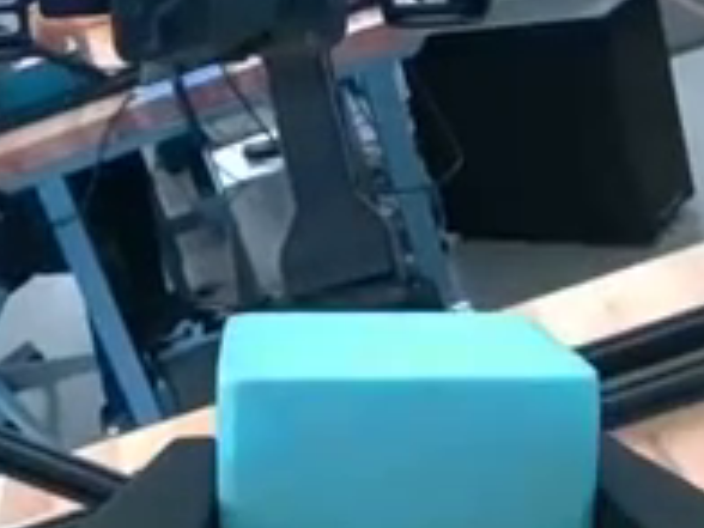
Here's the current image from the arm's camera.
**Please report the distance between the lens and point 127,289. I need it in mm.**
Point 127,289 sits about 2098 mm away.

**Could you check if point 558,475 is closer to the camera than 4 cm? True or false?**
False

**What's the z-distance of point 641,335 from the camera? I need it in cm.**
75.6 cm, roughly.

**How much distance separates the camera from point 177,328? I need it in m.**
The depth is 2.252 m.

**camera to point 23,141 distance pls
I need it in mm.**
That's 1858 mm.

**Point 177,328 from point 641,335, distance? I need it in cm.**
The distance is about 159.0 cm.

